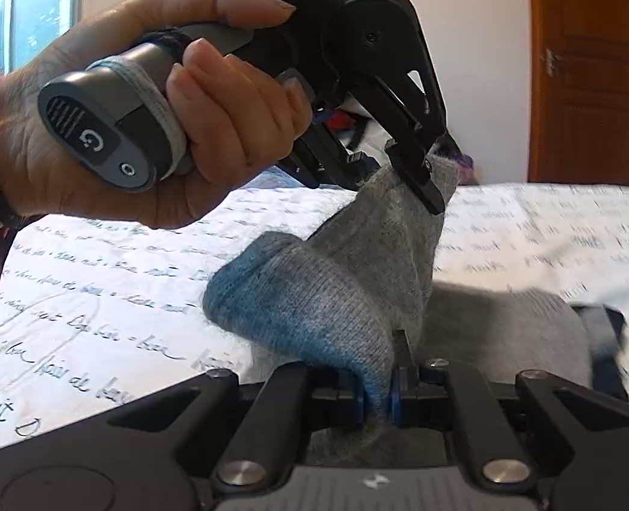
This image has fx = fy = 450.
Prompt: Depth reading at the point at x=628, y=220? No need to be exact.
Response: 519 mm.

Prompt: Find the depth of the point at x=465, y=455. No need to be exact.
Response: 61 mm.

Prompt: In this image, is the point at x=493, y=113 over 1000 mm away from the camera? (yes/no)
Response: Yes.

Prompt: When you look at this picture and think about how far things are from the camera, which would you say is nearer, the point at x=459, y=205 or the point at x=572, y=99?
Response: The point at x=459, y=205.

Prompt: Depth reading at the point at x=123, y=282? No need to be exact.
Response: 477 mm.

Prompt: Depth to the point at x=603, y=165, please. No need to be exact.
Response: 2166 mm.

